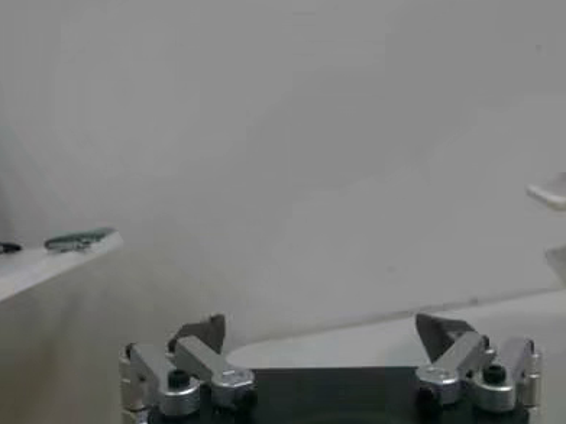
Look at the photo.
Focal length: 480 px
Operator: does the surface at [133, 165] exceed 100 cm in distance from the camera
Robot: nope
Operator: does the camera sit more than 100 cm from the surface at [19, 197]
Robot: nope
Operator: Is the surface at [64, 246] more in the foreground than the surface at [175, 100]?
Robot: yep
Operator: Give me the depth of the surface at [355, 61].
Robot: about 63.9 cm
Operator: does the camera sit more than 100 cm from the surface at [401, 22]
Robot: nope
Operator: Tell me the distance from the viewpoint to the surface at [345, 125].
Robot: about 65.4 cm
Operator: How much distance lies between the surface at [19, 197] and the surface at [133, 165], point to point?
Robot: about 19.5 cm
